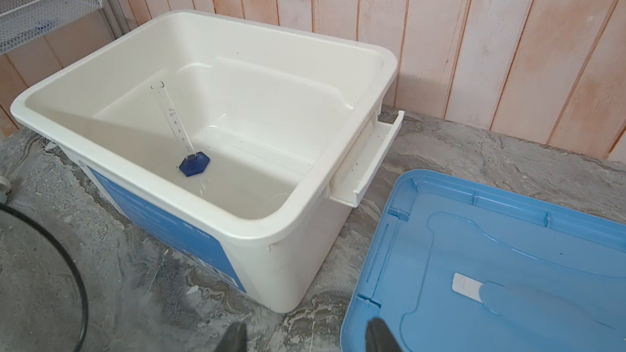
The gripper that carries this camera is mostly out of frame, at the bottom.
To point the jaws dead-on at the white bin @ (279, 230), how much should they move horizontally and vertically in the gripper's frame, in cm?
left by 1.3 cm / down by 4.9 cm

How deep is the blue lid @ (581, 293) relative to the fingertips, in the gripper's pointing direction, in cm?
about 16.3 cm

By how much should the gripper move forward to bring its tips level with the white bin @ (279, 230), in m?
about 0.100 m

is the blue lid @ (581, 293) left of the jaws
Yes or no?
no

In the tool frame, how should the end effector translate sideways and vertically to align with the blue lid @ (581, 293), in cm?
right by 26.5 cm / down by 17.7 cm

